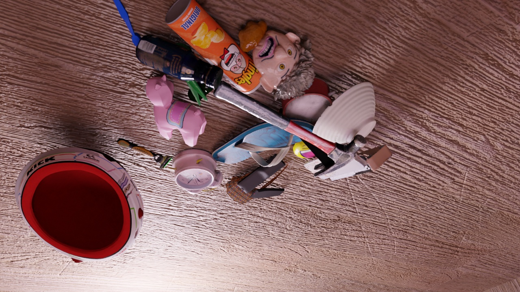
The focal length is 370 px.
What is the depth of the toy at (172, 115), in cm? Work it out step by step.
Opposite edges: (147, 80), (201, 134)
Physical span ≈ 16.2 cm
Span in pixels = √((201 - 147)² + (134 - 80)²) = 76 px
Depth = focal length · physical span / span in pixels = 370 · 16.2 / 76 = 78.9 cm
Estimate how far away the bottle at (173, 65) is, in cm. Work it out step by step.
Opposite edges: (137, 45), (221, 81)
Physical span ≈ 16.6 cm
Span in pixels = √((221 - 137)² + (81 - 45)²) = 91 px
Depth = focal length · physical span / span in pixels = 370 · 16.6 / 91 = 67.5 cm
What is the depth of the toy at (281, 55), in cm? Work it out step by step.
Opposite edges: (276, 30), (276, 99)
Physical span ≈ 13.1 cm
Span in pixels = 99 - 30 = 69 px
Depth = focal length · physical span / span in pixels = 370 · 13.1 / 69 = 70.2 cm
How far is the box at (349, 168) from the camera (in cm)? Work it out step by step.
Opposite edges: (307, 169), (391, 152)
Physical span ≈ 21.7 cm
Span in pixels = √((391 - 307)² + (169 - 152)²) = 86 px
Depth = focal length · physical span / span in pixels = 370 · 21.7 / 86 = 93.4 cm
